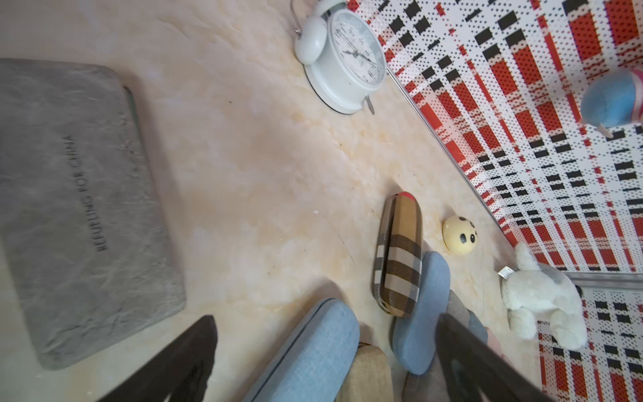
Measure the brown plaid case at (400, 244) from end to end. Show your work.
Actual size ~ 15.3 cm
Edge pixels: (392, 314), (407, 192)
Size in the image = sqrt((407 - 392)**2 + (314 - 192)**2) = 123 px
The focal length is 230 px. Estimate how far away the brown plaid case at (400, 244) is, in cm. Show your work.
Distance from the camera = focal length * actual size / size in the image = 230 * 15.3 / 123 = 28.6 cm
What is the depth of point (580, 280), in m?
0.681
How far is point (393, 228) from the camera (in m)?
0.303
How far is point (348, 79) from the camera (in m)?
0.275
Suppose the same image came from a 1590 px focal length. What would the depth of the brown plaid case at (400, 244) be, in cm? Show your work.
Distance from the camera = focal length * actual size / size in the image = 1590 * 15.3 / 123 = 197.8 cm
